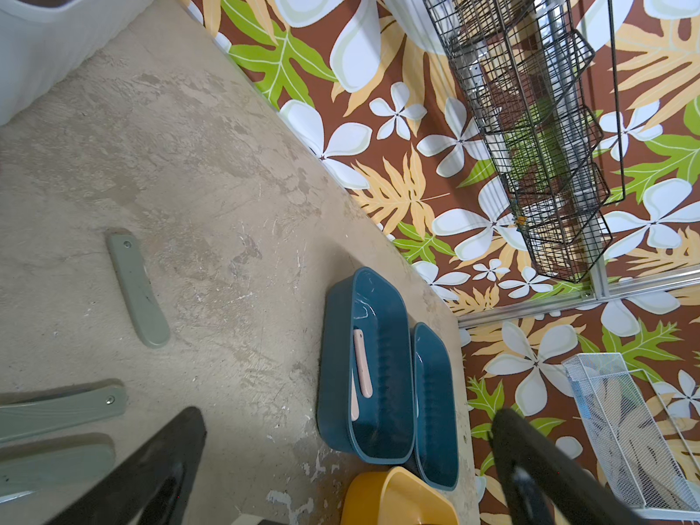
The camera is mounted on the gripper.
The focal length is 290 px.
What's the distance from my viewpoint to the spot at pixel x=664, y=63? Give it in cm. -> The spot at pixel x=664, y=63 sits about 41.3 cm away.
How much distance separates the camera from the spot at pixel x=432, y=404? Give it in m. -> Looks like 0.609 m.
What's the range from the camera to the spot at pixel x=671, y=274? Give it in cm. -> Roughly 73.5 cm.
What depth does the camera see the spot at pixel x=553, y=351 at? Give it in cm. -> That's 83.4 cm.
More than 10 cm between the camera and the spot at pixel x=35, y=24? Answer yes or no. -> Yes
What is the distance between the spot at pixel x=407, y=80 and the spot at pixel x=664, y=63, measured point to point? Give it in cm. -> I get 35.5 cm.
